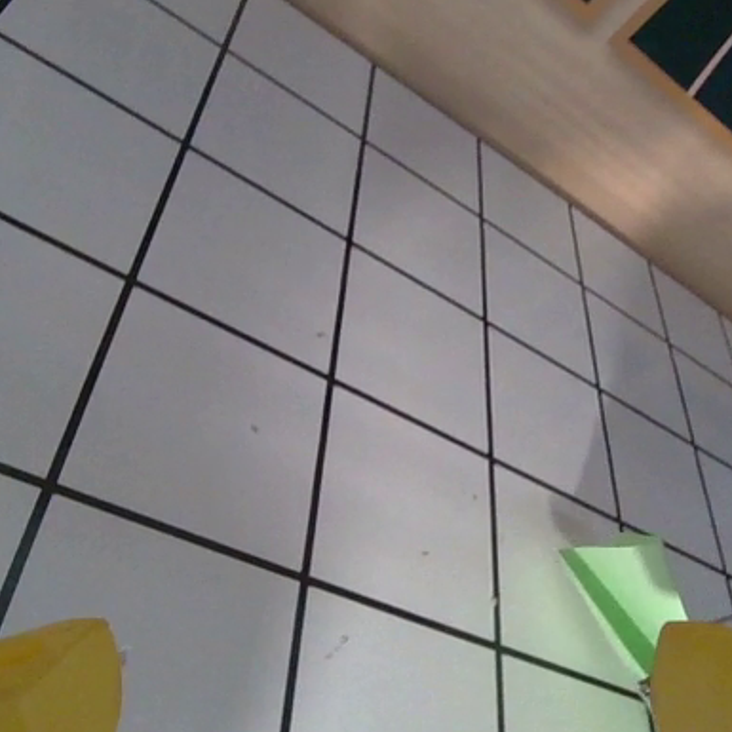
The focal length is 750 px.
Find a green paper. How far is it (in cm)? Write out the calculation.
Location: (624, 575)
Edge pixels: (601, 615), (665, 568)
Apparent size = sqrt((665 - 601)^2 + (615 - 568)^2) = 79 px
Actual size: about 3.9 cm
Distance from the camera = focal length * actual size / apparent size = 750 * 3.9 / 79 = 37.0 cm
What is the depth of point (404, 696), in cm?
28.8
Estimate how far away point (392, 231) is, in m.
0.45
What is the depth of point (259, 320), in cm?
34.4
